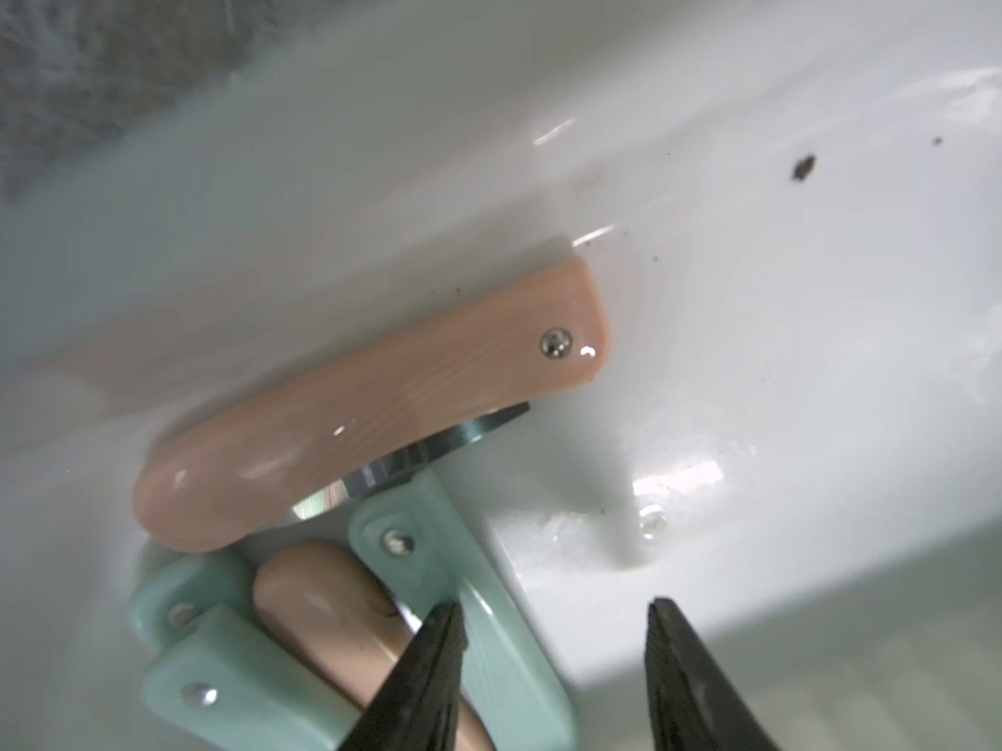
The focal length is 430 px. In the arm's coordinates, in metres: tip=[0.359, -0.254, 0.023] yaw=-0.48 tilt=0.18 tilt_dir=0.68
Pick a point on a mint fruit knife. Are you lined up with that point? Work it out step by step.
Mint fruit knife: at (510, 662)
Going straight down, the gripper lands at: (547, 580)
Offset right in the picture ≈ -0.010 m
Offset up in the picture ≈ -0.015 m
Picture right, in the arm's axes = (cos(yaw), sin(yaw)) = (cos(-0.48), sin(-0.48)) = (0.887, -0.462)
Picture up, in the arm's axes = (-sin(yaw), cos(yaw)) = (0.462, 0.887)
Move = offset right × picture right + offset up × picture up = -0.010 × (0.887, -0.462) + (-0.015) × (0.462, 0.887) = (-0.016, -0.009) m
Target = tip + move = (0.359, -0.254) + (-0.016, -0.009) = (0.343, -0.263) m
Distance to move = √((-0.016)² + (-0.009)²) = 0.018 m
Lined up (within 0.02 m)? 0.018 < 0.02, so yes
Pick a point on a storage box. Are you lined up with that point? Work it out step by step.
Storage box: at (808, 286)
Going straight down, the gripper lands at: (547, 580)
Offset right in the picture ≈ 0.053 m
Offset up in the picture ≈ 0.067 m
Picture right, in the arm's axes = (cos(yaw), sin(yaw)) = (cos(-0.48), sin(-0.48)) = (0.887, -0.462)
Picture up, in the arm's axes = (-sin(yaw), cos(yaw)) = (0.462, 0.887)
Move = offset right × picture right + offset up × picture up = 0.053 × (0.887, -0.462) + 0.067 × (0.462, 0.887) = (0.078, 0.035) m
Target = tip + move = (0.359, -0.254) + (0.078, 0.035) = (0.437, -0.219) m
Distance to move = √(0.078² + 0.035²) = 0.085 m
Lined up (within 0.02 m)? 0.085 ≥ 0.02, so no
